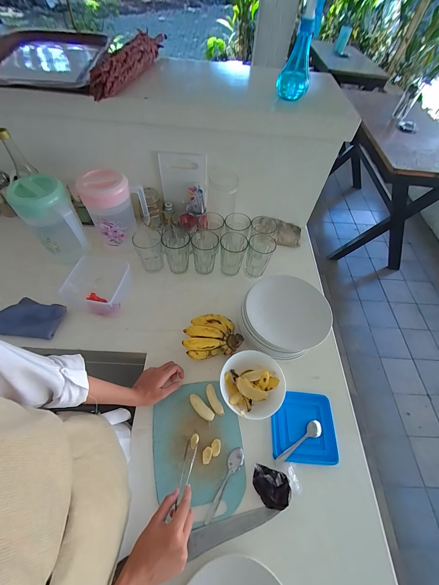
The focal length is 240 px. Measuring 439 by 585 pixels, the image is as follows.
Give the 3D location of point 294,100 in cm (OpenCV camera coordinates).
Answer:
(19.7, -50.7, 63.5)

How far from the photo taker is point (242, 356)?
0.570 m

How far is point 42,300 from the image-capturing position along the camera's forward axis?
67.9 cm

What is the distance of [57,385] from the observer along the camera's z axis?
0.328 meters

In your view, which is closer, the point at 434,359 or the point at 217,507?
the point at 217,507

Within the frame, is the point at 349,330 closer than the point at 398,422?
No

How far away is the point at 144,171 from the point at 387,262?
186.9 cm

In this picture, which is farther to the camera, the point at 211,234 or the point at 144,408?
the point at 211,234

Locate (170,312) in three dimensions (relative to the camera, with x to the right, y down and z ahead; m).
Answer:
(-0.134, 0.055, 0.665)

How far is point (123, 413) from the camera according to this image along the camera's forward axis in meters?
0.519

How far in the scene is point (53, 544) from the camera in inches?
8.68

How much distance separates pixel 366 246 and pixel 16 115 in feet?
6.814

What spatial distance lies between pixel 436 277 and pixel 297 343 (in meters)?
1.942

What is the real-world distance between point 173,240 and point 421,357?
5.375 feet

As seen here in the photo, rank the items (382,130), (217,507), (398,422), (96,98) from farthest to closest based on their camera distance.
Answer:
(382,130) → (398,422) → (96,98) → (217,507)

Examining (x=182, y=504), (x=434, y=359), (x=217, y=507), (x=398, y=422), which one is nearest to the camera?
(x=182, y=504)

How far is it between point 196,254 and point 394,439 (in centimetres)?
134.8

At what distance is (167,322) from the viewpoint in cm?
64.8

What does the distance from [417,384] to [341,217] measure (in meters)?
1.502

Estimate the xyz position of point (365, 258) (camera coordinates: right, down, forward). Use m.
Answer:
(1.151, -0.265, 1.904)

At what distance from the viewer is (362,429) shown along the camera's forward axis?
3.969 ft

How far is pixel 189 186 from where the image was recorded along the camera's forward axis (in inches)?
30.68

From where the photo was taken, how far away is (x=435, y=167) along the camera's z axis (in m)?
1.219
